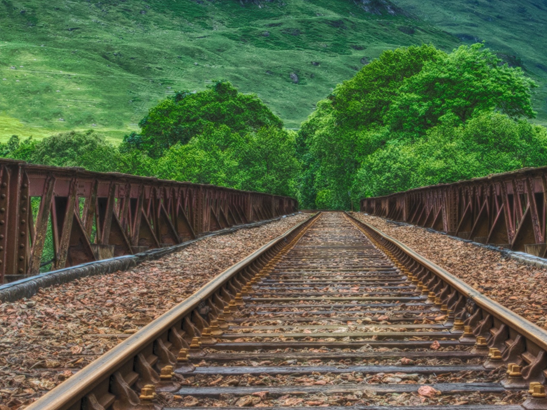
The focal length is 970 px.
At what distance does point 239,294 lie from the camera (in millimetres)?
11013

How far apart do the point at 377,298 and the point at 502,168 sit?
114 ft

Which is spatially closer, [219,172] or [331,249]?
[331,249]

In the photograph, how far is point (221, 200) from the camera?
3382cm

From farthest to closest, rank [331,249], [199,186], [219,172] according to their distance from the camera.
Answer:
[219,172] → [199,186] → [331,249]

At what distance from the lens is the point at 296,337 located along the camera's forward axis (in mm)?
7715

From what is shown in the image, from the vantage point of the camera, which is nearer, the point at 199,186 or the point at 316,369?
the point at 316,369

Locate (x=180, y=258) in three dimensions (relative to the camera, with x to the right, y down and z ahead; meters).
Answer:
(-1.69, 0.99, 17.94)

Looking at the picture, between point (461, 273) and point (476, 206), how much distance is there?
956 centimetres

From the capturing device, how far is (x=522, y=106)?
6434 centimetres

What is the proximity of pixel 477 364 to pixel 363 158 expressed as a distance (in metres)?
66.1

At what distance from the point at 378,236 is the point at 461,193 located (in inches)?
94.9

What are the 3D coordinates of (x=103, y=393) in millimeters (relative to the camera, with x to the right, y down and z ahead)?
(-884, 989, 5078)

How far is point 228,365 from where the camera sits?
651 cm

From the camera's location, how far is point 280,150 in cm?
7744

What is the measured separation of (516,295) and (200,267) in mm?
6241

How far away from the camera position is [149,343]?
20.8 ft

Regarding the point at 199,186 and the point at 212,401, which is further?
the point at 199,186

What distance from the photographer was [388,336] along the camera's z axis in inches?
303

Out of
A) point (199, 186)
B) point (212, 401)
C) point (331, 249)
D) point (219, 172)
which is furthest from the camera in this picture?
point (219, 172)

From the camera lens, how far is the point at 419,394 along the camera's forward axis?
546 centimetres

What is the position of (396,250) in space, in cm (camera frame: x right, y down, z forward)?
(236, 88, 1840)

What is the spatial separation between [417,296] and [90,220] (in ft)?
23.3
